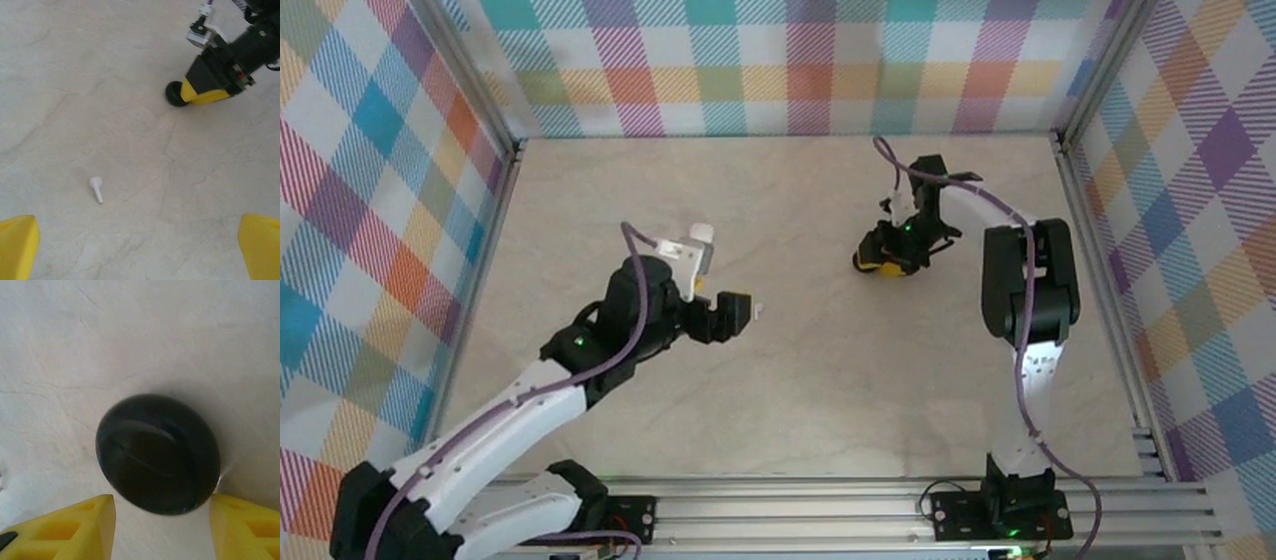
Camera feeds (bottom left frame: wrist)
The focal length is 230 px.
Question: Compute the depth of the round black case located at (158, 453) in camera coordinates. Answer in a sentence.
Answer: The round black case located at (158, 453) sits 7.7 cm from the camera.

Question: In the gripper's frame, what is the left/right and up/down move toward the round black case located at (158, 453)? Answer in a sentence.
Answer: In the wrist camera view, aligning the jaws with the round black case located at (158, 453) takes a move of 0.1 cm left and 2.8 cm up.

